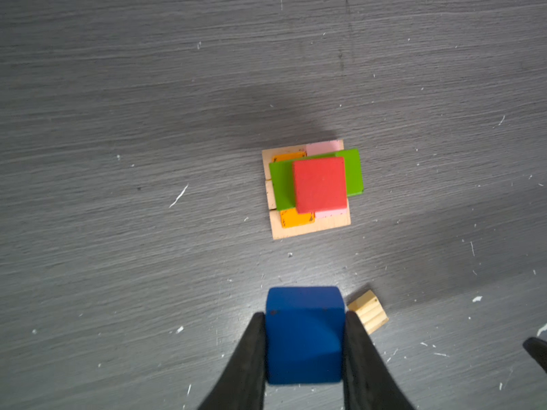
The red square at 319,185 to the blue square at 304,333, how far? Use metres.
0.075
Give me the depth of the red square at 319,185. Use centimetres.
13.2
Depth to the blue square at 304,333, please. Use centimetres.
8.3
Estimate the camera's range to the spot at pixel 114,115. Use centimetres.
20.9
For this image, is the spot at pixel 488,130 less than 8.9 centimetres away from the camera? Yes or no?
No
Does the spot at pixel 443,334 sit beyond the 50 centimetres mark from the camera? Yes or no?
No
